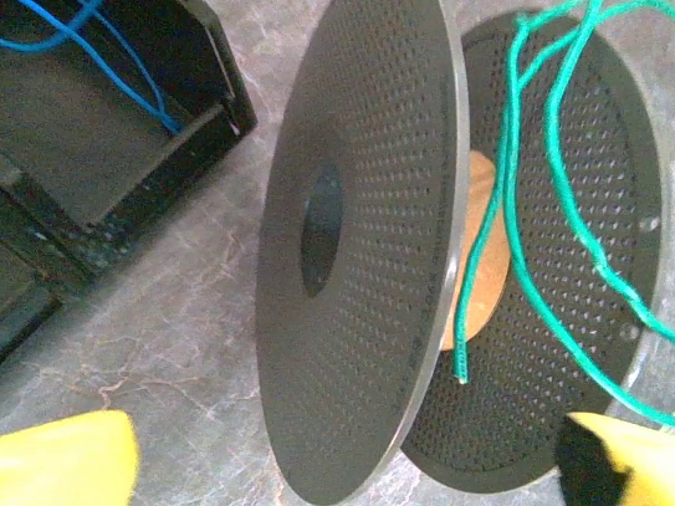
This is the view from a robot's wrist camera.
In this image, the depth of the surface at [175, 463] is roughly 25 cm.
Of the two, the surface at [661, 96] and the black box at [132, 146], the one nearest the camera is the black box at [132, 146].
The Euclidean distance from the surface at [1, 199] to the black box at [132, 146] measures 10 cm.
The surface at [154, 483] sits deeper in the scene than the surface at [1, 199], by 6 cm.
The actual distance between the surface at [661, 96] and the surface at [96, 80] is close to 50 cm.
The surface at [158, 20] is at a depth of 24 cm.
